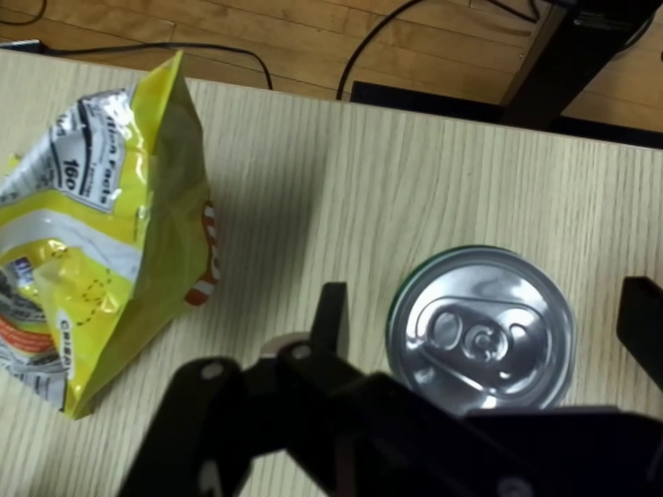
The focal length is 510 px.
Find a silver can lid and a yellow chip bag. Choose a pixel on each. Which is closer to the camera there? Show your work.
Silver can lid: pixel (481, 332), depth ≈ 14.4 cm
Yellow chip bag: pixel (94, 241), depth ≈ 17.6 cm
Comparison: 14.4 < 17.6
Closer to the camera: silver can lid
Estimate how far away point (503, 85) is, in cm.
108.4
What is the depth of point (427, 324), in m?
0.144
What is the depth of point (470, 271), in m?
0.145
